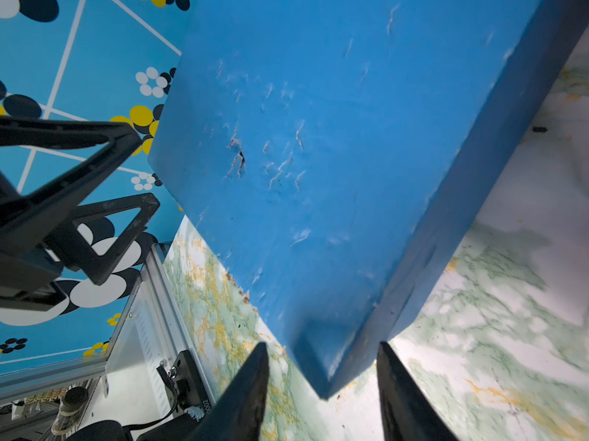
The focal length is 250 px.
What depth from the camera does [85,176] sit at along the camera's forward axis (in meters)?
0.142

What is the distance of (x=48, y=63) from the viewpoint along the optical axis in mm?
295

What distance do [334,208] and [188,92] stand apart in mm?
167

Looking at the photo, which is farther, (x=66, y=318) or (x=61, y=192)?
(x=66, y=318)

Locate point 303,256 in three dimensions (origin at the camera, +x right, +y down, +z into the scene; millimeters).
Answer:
(5, 15, 108)

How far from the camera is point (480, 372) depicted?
15.4 cm

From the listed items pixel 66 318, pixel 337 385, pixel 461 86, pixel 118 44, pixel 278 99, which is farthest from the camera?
pixel 66 318

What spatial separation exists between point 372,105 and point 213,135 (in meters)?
0.115

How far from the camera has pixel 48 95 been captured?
309 mm

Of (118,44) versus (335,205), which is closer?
(335,205)

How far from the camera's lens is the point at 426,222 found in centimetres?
8.2

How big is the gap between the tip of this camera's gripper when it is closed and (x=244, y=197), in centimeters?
8.4

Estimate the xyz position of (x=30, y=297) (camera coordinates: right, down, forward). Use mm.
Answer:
(-164, 45, 171)

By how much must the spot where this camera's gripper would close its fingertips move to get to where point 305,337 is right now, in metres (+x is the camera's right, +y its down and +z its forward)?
(-0.004, -0.005, 0.004)

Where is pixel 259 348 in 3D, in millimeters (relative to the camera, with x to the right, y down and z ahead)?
(-12, 44, 94)

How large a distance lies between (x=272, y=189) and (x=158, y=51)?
33.2 centimetres

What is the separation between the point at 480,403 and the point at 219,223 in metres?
0.199

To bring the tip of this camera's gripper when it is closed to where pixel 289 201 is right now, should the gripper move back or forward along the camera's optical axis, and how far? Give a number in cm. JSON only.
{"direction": "forward", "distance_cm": 2.2}

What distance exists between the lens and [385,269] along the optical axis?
0.275 ft

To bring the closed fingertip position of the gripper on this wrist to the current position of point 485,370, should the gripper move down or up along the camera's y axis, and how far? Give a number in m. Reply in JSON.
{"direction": "down", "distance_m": 0.043}

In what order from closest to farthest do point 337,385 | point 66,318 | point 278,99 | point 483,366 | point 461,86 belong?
point 461,86 < point 337,385 < point 278,99 < point 483,366 < point 66,318

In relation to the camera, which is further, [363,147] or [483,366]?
[483,366]

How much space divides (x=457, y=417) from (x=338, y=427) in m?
0.097

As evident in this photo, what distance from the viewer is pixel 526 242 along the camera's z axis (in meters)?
0.145

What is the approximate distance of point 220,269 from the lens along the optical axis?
349 millimetres

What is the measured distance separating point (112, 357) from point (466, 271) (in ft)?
2.171

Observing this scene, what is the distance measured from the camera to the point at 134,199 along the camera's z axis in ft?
0.791
